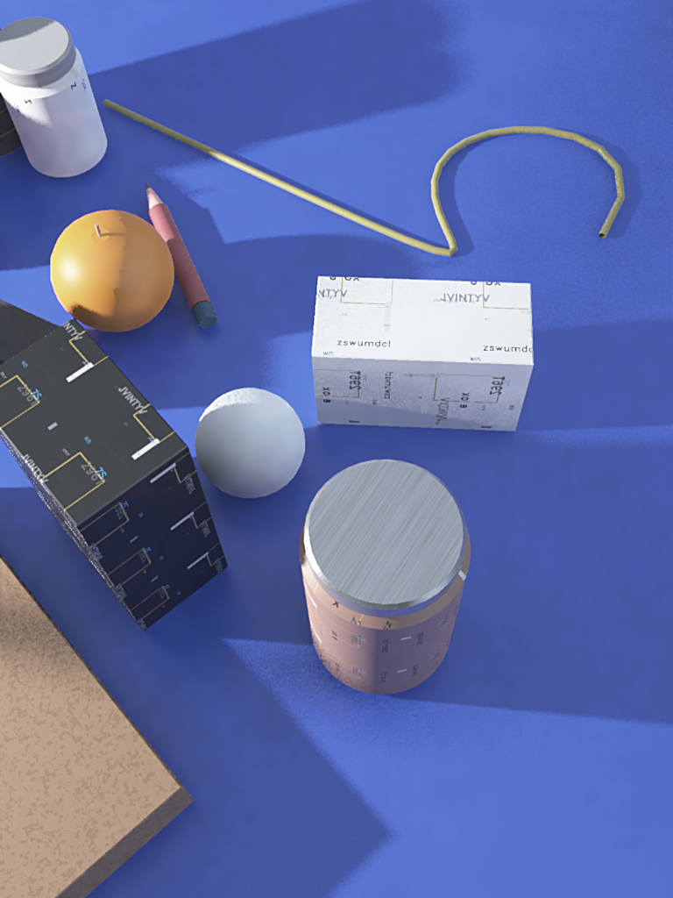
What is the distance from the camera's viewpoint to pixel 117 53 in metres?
0.819

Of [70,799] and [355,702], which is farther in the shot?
[355,702]

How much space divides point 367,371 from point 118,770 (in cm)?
26.0

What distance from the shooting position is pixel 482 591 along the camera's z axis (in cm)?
59.8

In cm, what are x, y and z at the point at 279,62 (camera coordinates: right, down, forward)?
(-4.6, -31.1, 81.0)

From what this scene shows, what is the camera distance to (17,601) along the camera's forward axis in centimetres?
55.8

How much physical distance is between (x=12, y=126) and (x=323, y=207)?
0.792 feet

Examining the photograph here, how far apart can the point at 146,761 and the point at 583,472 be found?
1.032ft

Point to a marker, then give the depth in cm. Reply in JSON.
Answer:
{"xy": [181, 262], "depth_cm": 70.0}

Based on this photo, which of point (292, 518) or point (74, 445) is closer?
point (74, 445)

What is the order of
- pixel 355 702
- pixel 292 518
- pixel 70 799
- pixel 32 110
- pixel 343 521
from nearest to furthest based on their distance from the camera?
pixel 343 521 → pixel 70 799 → pixel 355 702 → pixel 292 518 → pixel 32 110

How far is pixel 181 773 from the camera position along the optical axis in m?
0.554

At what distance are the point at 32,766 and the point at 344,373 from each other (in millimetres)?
275

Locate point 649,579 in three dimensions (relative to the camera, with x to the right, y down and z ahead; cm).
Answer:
(18.7, 7.8, 59.9)

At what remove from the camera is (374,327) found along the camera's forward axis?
591mm

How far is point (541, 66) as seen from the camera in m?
0.801

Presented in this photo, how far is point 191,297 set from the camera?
27.06 inches

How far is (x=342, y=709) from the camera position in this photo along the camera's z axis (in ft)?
1.863
